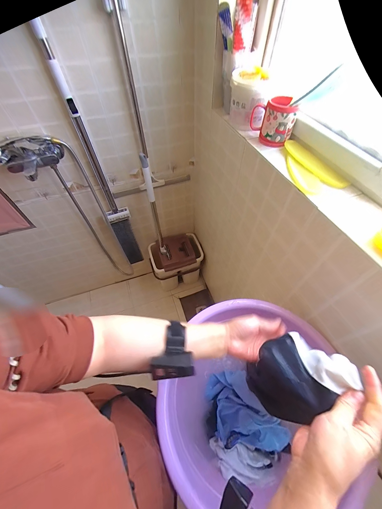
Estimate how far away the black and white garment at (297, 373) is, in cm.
33.0
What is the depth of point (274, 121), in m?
0.493
